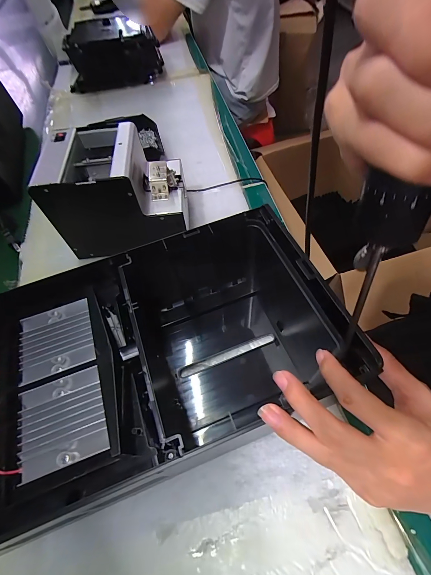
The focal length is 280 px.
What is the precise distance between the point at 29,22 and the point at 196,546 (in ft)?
5.066

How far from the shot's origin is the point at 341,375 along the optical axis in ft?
0.628

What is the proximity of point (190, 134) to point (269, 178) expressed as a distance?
524 millimetres

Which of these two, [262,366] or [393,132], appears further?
[262,366]

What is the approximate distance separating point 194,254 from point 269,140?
3.644 ft

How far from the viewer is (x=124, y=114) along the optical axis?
71.4 cm

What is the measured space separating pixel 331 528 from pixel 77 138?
55.2 cm

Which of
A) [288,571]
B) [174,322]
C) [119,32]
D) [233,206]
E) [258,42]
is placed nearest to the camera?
[288,571]

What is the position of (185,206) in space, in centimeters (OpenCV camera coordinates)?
(-4.7, -12.8, 44.7)

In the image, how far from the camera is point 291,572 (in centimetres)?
24.6

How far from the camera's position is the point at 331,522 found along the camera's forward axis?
0.863 feet

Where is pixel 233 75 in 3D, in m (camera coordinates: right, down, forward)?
(0.067, -0.772, 1.034)

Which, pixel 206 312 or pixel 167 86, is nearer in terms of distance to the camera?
pixel 206 312

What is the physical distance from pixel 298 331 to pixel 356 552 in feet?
0.686

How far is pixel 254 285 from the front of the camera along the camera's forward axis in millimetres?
389

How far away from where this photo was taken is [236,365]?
34.1cm

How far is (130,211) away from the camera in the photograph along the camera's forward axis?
0.385 metres

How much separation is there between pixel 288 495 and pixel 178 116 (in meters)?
0.716

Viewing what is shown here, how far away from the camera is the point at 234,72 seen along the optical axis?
1028 mm

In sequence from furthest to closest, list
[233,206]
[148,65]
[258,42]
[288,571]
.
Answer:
[258,42] > [148,65] > [233,206] > [288,571]

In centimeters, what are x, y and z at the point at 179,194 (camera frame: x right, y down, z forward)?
(-5.2, -13.6, 41.5)

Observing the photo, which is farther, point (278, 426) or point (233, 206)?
point (233, 206)

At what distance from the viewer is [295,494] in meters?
0.277
